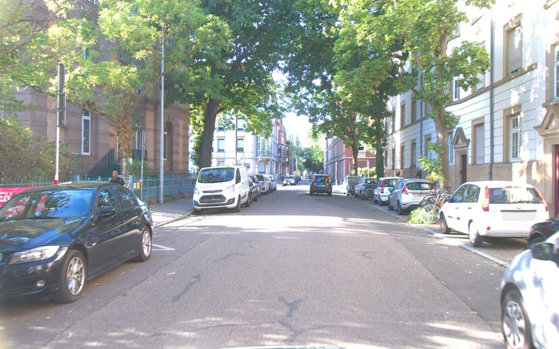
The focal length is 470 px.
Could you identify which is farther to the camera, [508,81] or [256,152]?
[256,152]

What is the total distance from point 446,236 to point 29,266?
33.9ft

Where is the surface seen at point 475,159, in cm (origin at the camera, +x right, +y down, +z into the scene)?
(880, -54, 2166)

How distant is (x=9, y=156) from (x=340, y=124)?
3496 centimetres

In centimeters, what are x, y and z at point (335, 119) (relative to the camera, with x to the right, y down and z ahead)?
(505, -484, 4611)

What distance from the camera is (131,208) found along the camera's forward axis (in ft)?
25.7

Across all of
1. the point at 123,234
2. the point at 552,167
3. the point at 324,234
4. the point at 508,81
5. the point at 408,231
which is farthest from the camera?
the point at 508,81

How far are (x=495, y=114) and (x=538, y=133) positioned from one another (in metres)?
3.59

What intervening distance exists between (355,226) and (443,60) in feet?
20.7

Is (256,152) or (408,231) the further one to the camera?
(256,152)

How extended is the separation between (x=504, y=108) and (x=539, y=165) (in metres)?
3.68

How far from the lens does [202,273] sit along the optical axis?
728cm

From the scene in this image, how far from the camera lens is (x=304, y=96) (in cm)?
4669

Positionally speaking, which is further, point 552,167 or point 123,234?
point 552,167

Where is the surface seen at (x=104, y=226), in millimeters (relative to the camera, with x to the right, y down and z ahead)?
(-2526, 741, 6608)

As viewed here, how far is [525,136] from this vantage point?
16.6 m

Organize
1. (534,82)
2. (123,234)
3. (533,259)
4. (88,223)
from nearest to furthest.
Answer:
(533,259) → (88,223) → (123,234) → (534,82)

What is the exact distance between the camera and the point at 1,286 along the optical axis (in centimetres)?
521

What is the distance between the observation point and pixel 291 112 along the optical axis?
51947mm

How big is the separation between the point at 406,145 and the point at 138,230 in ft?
101

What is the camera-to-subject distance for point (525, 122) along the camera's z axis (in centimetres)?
1658

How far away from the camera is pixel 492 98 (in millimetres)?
19294

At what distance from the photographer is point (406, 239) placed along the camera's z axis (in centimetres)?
1158
